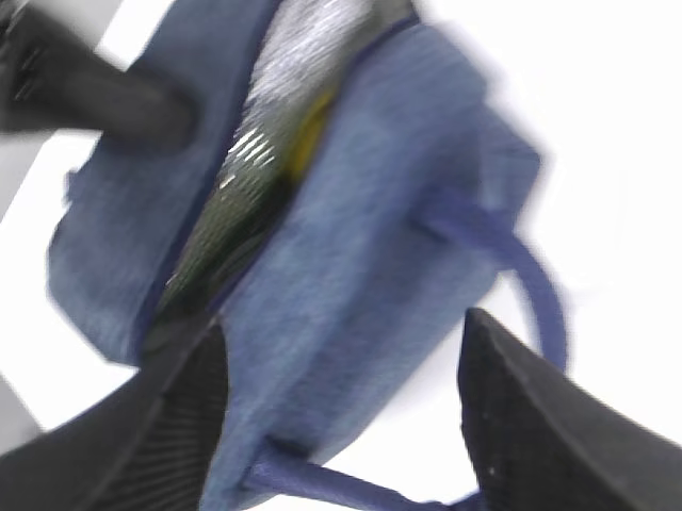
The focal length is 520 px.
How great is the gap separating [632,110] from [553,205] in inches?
2.59

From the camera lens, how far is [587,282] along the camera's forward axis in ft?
0.944

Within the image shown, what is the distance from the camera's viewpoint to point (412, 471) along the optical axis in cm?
33.0

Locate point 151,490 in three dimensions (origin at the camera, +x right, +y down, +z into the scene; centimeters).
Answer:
(-2.8, 3.7, 7.8)

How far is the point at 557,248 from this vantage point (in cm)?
29.7

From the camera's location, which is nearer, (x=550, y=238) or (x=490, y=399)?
(x=490, y=399)

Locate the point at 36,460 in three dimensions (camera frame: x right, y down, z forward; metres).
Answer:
(-0.039, 0.028, 0.067)

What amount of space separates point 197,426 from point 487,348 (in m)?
0.057

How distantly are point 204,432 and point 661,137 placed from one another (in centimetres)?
28.2

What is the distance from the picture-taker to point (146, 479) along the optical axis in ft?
0.248

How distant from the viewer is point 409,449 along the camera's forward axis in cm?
33.3

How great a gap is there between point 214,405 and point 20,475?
1.94 inches

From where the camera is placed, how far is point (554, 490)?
73mm

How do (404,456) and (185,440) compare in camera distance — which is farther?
(404,456)

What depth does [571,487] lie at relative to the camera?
0.067m

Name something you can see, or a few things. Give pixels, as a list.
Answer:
- yellow lemon (310, 134)
- blurred dark green cucumber (208, 267)

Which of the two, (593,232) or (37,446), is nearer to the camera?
(37,446)

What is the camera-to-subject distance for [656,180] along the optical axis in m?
0.281
